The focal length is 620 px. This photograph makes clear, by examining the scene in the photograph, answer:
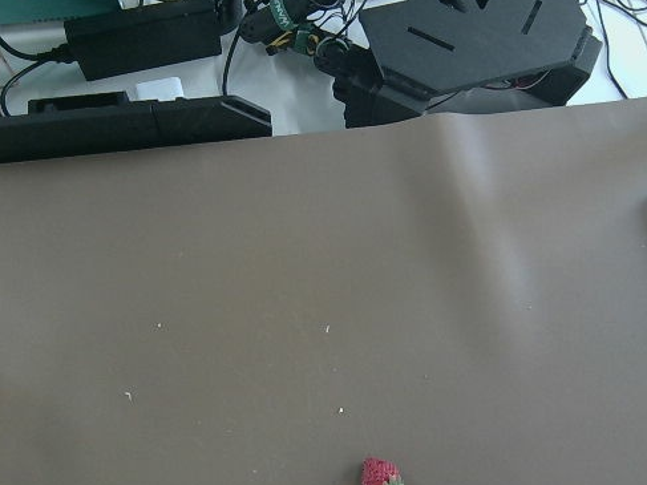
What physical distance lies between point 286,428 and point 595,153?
0.42 m

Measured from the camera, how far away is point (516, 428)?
526 mm

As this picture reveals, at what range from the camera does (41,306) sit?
54.6 cm

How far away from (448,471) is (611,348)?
0.19 metres

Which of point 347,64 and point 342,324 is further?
point 347,64

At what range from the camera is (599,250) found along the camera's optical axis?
1.953 feet

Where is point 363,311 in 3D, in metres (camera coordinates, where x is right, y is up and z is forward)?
(0.036, -0.063, 0.559)

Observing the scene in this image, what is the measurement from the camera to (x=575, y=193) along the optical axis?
617 millimetres

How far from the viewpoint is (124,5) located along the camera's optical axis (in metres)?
0.79

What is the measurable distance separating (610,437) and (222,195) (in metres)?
0.41

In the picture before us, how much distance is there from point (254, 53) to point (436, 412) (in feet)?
1.62

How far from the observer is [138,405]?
0.52 metres

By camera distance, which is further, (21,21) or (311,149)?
(21,21)

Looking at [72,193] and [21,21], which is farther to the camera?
[21,21]

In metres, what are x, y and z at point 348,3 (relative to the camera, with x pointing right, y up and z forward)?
(0.033, 0.309, 0.809)

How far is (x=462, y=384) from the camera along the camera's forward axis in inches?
21.20

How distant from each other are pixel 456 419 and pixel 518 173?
257 millimetres

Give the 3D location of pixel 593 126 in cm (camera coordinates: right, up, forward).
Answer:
(28.7, 12.3, 64.8)

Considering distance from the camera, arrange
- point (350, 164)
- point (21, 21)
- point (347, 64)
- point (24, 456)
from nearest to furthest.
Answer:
point (24, 456) < point (350, 164) < point (347, 64) < point (21, 21)

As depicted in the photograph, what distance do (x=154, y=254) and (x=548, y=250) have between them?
0.37 m

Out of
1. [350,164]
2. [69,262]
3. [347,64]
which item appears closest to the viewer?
[69,262]

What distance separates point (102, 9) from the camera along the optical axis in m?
0.75

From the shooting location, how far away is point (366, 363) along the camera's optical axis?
0.54 m
